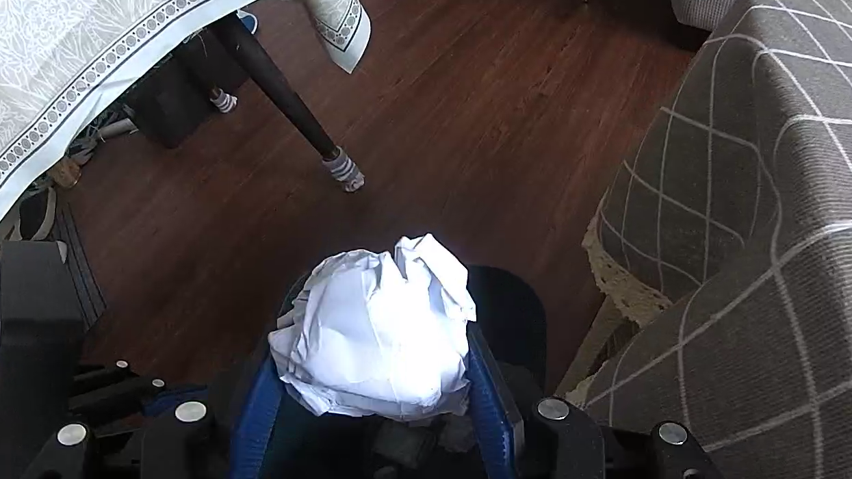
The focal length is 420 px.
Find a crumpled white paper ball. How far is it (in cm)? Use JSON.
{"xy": [379, 334], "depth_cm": 8.8}
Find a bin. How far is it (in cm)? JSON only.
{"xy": [517, 314], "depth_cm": 31.7}
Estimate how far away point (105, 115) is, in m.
1.272
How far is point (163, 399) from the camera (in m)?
0.194
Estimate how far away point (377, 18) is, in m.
1.206
